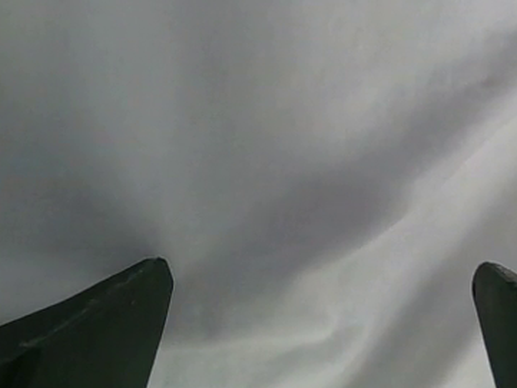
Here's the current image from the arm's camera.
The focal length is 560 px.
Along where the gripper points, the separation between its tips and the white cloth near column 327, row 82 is 4.8 centimetres.
